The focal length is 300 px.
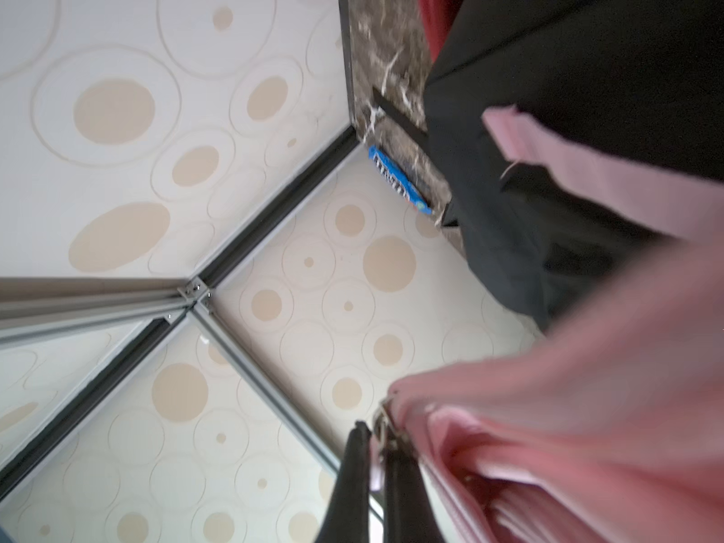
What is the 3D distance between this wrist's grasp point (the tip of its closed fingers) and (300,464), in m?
0.554

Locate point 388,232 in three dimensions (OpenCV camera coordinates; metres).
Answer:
(0.053, -0.070, 0.583)

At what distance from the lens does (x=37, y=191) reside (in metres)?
0.284

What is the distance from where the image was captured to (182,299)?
53.7 cm

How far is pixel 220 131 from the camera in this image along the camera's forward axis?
39.0 centimetres

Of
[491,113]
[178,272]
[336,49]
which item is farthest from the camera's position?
[178,272]

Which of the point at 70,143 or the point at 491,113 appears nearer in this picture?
the point at 491,113

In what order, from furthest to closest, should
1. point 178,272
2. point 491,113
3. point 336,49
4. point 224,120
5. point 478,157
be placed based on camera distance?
point 178,272 → point 336,49 → point 224,120 → point 478,157 → point 491,113

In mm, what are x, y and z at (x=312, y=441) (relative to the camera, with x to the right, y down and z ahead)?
(-87, 283, 548)

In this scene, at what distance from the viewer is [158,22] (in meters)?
0.250

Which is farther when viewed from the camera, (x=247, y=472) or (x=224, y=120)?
(x=247, y=472)

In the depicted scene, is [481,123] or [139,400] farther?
[139,400]

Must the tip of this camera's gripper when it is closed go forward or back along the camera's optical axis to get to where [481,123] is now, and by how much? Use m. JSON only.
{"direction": "forward", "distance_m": 0.041}

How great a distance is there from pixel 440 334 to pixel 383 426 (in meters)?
0.517

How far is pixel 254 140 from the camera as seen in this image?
44.4cm

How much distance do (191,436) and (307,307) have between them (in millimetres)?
292

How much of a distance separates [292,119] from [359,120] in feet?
0.339

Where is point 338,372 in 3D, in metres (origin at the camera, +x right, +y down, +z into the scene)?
(-0.042, 0.175, 0.572)

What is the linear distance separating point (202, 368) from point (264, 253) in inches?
8.56

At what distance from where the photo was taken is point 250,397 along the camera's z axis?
557 millimetres

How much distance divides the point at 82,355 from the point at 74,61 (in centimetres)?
43.4

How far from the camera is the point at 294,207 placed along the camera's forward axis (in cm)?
57.1

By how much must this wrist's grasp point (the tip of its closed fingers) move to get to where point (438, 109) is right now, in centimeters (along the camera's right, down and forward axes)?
(3.3, -12.5, 5.4)

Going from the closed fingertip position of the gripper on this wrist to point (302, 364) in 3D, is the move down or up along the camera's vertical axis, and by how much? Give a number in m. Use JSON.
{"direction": "down", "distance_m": 0.110}

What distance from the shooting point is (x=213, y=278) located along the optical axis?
55.7 centimetres

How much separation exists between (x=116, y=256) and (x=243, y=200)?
19.0 cm

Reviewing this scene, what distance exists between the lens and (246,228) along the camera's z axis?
0.565 m
